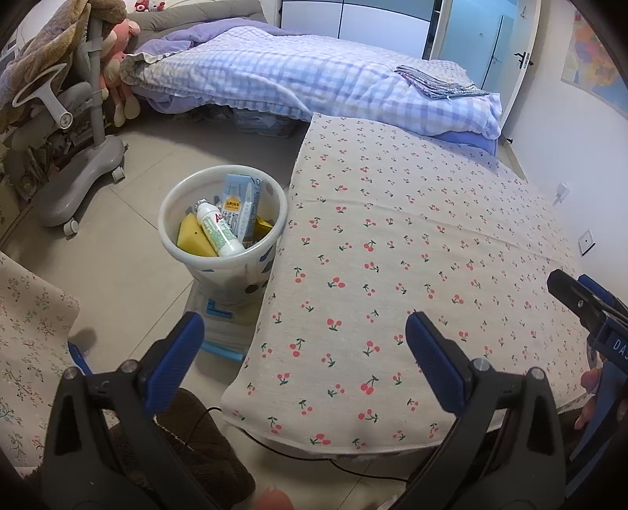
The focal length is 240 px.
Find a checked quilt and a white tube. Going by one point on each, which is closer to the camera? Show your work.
Checked quilt: pixel (294, 74), depth ≈ 57.1 cm
White tube: pixel (218, 230), depth ≈ 31.8 cm
Depths: 31.8 < 57.1
Closer: white tube
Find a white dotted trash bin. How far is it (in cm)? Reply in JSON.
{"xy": [258, 270], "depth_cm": 32.8}
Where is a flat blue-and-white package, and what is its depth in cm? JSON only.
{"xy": [234, 201], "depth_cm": 34.7}
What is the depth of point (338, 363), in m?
0.197
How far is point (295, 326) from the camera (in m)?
0.221
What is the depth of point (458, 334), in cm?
21.3
